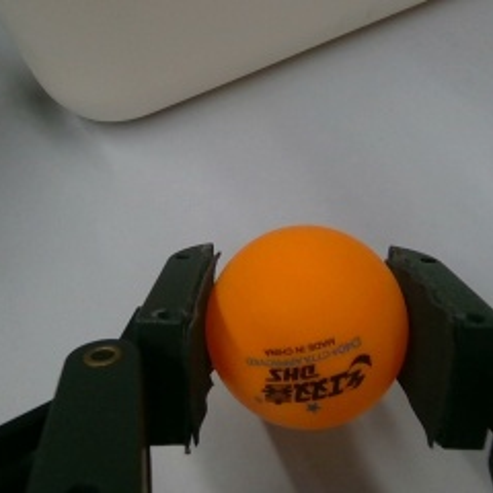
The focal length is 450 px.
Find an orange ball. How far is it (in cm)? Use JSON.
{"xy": [307, 317], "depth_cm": 6.5}
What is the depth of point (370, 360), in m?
0.07
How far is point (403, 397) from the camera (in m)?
0.12
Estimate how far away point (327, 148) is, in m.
0.17
